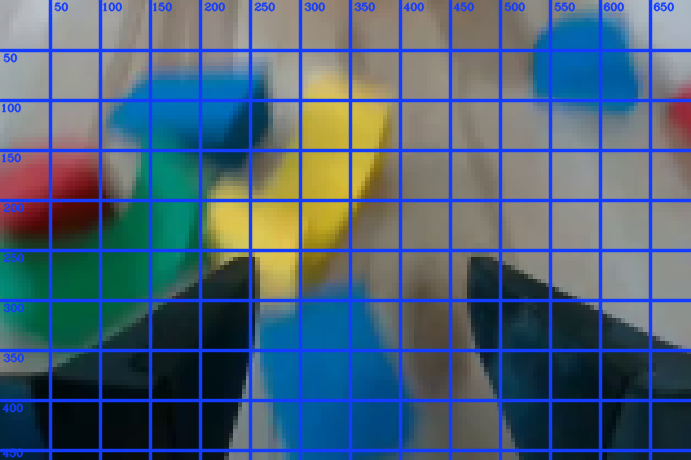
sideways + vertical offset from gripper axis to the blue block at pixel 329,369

Centering the claw on the blue block at pixel 329,369 means moving it 0.9 cm to the left and 2.2 cm down.

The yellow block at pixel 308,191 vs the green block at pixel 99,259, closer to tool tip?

Of the yellow block at pixel 308,191 and the green block at pixel 99,259, the one the claw is nearest to is the yellow block.

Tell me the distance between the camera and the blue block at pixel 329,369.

The camera depth at the blue block at pixel 329,369 is 11.4 cm.

